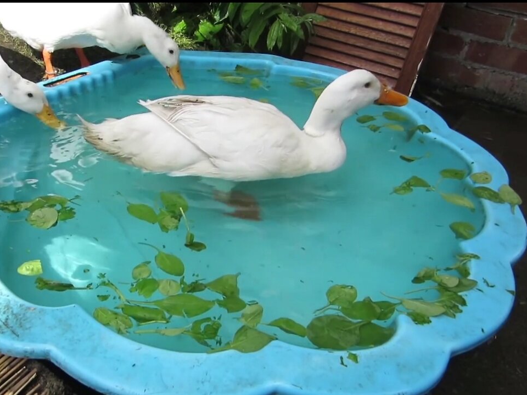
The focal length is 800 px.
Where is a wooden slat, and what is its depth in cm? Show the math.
Pixel: (364, 21)
Edge pixels: (317, 9), (414, 33)
Size in pixels = √((414 - 317)² + (33 - 9)²) = 100 px
Physical size ≈ 21.9 cm
Depth = focal length · physical size / size in pixels = 800 · 21.9 / 100 = 175.2 cm
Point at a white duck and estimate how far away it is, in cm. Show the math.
Pixel: (240, 134)
Edge pixels: (90, 142), (405, 103)
Size in pixels = √((405 - 90)² + (142 - 103)²) = 317 px
Physical size ≈ 45.9 cm
Depth = focal length · physical size / size in pixels = 800 · 45.9 / 317 = 115.8 cm
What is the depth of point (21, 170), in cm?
121.1
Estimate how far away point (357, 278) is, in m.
1.07
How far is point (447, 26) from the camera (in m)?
1.92
